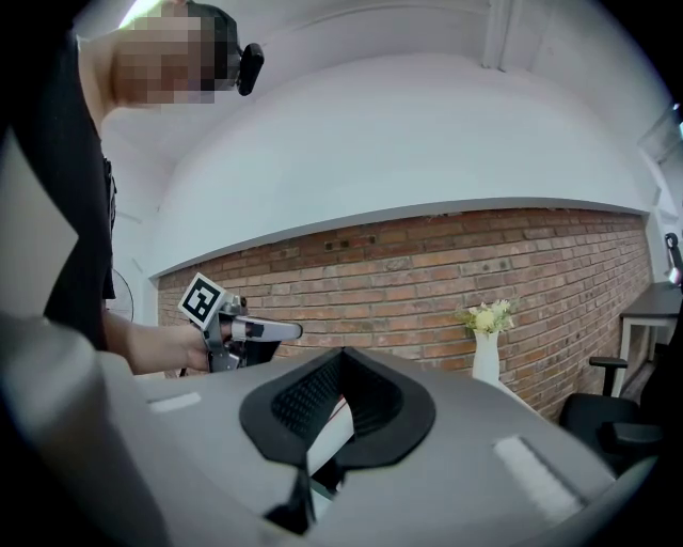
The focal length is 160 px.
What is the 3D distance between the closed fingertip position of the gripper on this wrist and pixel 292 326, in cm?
15.3

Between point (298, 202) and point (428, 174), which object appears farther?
point (298, 202)

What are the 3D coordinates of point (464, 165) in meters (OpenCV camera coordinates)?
(0.459, -0.402, 0.464)

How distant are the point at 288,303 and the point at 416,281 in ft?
1.887

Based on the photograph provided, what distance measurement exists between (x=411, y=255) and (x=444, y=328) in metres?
0.311

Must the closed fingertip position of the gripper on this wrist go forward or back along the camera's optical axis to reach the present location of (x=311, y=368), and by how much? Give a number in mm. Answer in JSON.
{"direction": "back", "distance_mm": 30}

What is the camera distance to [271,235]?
2.193 feet

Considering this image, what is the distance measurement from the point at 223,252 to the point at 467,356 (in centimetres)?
130.0

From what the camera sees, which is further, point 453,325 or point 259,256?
point 259,256

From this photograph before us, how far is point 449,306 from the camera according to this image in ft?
1.785

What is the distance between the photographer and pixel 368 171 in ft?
1.855

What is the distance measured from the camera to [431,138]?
515 millimetres

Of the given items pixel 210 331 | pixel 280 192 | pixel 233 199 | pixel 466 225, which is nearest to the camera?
pixel 210 331

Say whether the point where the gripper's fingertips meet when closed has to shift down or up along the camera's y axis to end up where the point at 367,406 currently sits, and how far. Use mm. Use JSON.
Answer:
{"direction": "down", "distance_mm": 27}

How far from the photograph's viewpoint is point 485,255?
0.528 meters

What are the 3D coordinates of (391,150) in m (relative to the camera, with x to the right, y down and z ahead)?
(0.189, -0.490, 0.554)

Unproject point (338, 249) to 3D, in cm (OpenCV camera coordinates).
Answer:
(-2.6, -9.1, 70.4)

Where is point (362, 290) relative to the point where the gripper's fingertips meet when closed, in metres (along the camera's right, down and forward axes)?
(0.079, 0.028, 0.542)

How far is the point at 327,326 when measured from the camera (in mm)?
664

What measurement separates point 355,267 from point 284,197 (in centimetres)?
44.5

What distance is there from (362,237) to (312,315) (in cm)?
40.6

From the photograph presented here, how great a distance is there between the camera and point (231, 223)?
29.09 inches

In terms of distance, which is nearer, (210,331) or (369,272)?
(210,331)

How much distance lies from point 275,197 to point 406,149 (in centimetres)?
60.0

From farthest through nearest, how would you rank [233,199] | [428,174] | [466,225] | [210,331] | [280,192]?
[233,199] → [280,192] → [466,225] → [428,174] → [210,331]

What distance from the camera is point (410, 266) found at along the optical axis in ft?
2.000

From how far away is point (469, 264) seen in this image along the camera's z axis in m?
0.545
